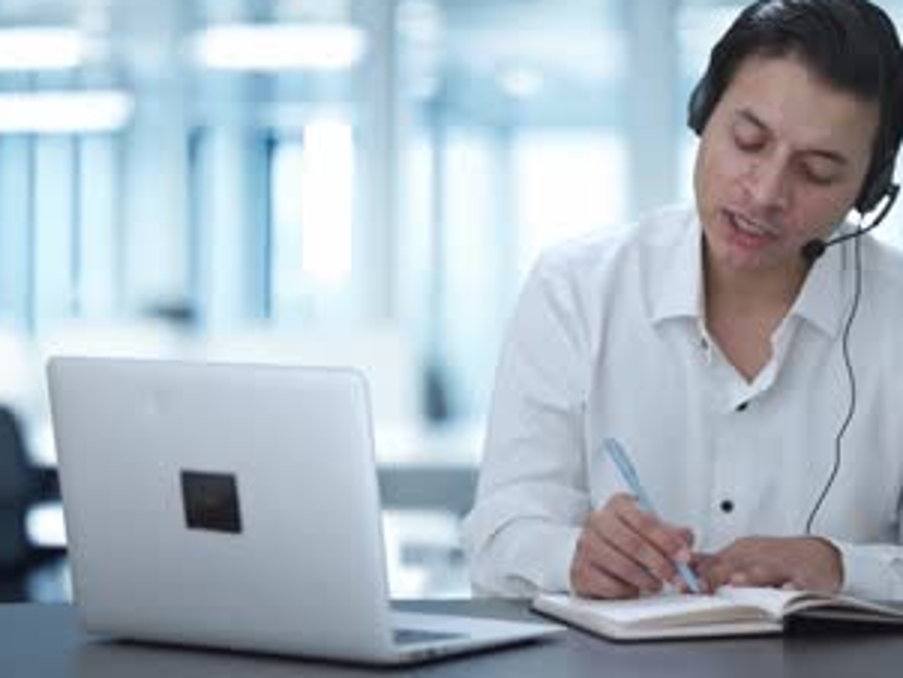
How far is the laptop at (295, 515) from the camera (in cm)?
269.9
